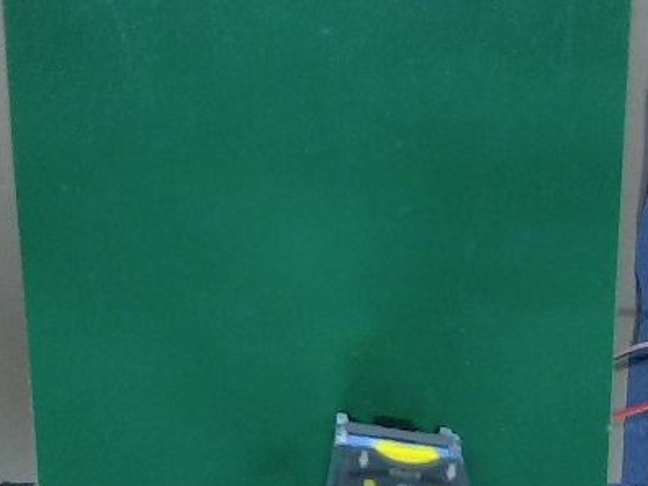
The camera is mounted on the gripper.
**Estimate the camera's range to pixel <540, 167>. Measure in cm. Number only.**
18.9

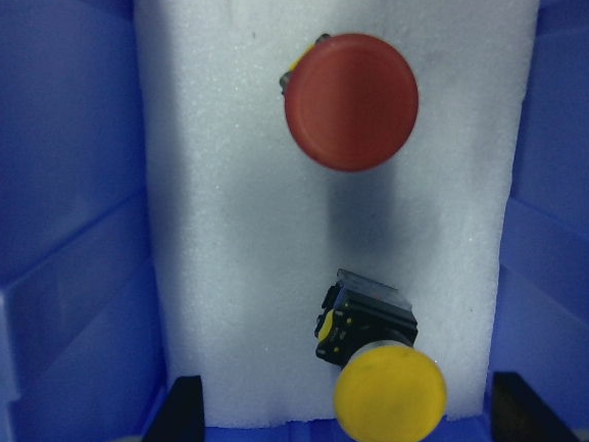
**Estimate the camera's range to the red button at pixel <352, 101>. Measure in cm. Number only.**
13.2

